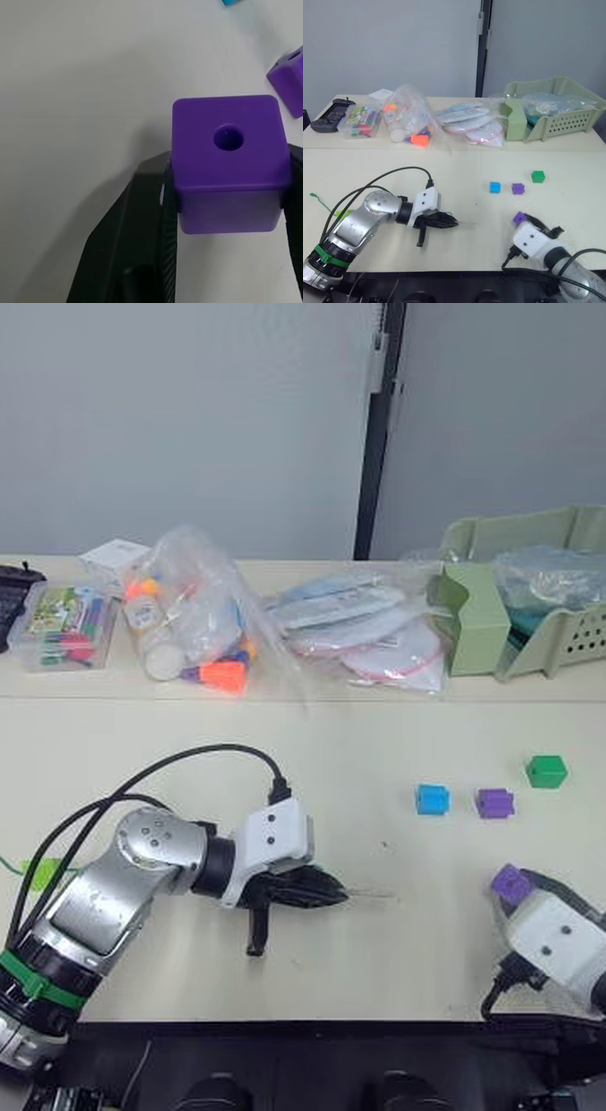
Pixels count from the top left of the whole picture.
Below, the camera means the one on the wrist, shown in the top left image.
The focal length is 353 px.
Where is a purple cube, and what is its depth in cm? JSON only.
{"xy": [228, 162], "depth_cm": 8.6}
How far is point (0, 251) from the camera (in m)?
0.078
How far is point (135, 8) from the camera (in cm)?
13.4
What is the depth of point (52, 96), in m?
0.099
